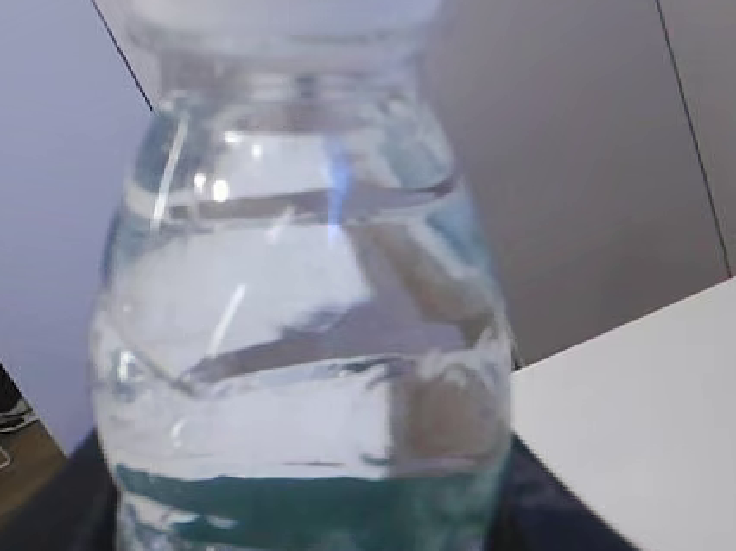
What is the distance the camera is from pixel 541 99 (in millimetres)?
1142

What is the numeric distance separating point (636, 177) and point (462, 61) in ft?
1.047

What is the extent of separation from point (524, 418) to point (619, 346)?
0.392 feet

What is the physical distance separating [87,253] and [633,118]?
78.3cm

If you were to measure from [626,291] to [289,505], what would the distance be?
128.6cm

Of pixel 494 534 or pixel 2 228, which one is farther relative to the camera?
pixel 2 228

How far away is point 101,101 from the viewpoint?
1.123m

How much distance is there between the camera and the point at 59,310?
47.40 inches

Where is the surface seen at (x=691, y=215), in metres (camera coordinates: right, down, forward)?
(0.467, -0.089, 1.273)

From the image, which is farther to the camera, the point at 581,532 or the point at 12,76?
the point at 12,76

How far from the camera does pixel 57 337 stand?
47.97 inches

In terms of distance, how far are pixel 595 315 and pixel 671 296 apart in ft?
0.394

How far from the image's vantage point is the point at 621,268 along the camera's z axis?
128.4 cm

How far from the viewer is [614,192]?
4.027ft

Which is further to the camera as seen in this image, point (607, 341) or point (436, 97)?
point (436, 97)

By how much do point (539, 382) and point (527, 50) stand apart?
482 mm

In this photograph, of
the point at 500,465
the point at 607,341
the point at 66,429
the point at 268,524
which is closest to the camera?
the point at 268,524

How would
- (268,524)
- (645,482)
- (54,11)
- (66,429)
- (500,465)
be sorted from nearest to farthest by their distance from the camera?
1. (268,524)
2. (500,465)
3. (645,482)
4. (54,11)
5. (66,429)

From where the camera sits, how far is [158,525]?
0.255ft

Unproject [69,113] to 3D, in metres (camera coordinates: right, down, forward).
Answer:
(-0.402, -0.219, 1.114)

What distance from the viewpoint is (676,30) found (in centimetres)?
113.0

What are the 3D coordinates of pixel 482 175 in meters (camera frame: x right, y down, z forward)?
(0.156, -0.137, 1.168)

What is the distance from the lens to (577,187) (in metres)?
1.211
